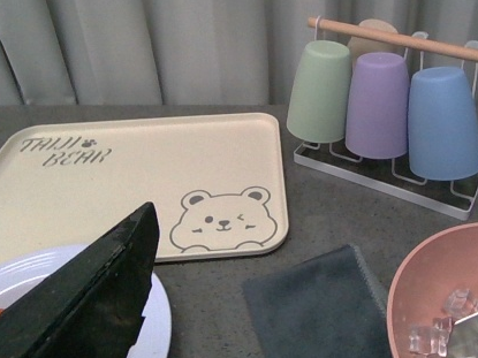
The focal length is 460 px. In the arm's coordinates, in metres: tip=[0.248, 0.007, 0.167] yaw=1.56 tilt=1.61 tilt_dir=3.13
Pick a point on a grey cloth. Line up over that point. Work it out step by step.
Grey cloth: pixel (317, 312)
Going straight down, the gripper lands: below the picture
Offset right in the picture ≈ -0.002 m
Offset up in the picture ≈ 0.196 m
Picture right, in the arm's axes = (cos(yaw), sin(yaw)) = (cos(1.56), sin(1.56)) = (0.011, 1.000)
Picture up, in the arm's axes = (-sin(yaw), cos(yaw)) = (-1.000, 0.011)
Move = offset right × picture right + offset up × picture up = -0.002 × (0.011, 1.000) + 0.196 × (-1.000, 0.011) = (-0.196, 0.000) m
New position = tip + move = (0.248, 0.007) + (-0.196, 0.000) = (0.052, 0.007) m
Length of the move = √((-0.196)² + 0.000²) = 0.196 m
Lined up before moving (within 0.02 m)? 0.196 ≥ 0.02, so no
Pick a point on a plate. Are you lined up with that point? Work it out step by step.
Plate: pixel (5, 283)
Going straight down, the gripper lands: below the picture
Offset right in the picture ≈ -0.289 m
Offset up in the picture ≈ 0.219 m
Picture right, in the arm's axes = (cos(yaw), sin(yaw)) = (cos(1.56), sin(1.56)) = (0.011, 1.000)
Picture up, in the arm's axes = (-sin(yaw), cos(yaw)) = (-1.000, 0.011)
Move = offset right × picture right + offset up × picture up = -0.289 × (0.011, 1.000) + 0.219 × (-1.000, 0.011) = (-0.222, -0.287) m
New position = tip + move = (0.248, 0.007) + (-0.222, -0.287) = (0.026, -0.280) m
Length of the move = √((-0.222)² + (-0.287)²) = 0.363 m
Lined up (within 0.02 m)? 0.363 ≥ 0.02, so no
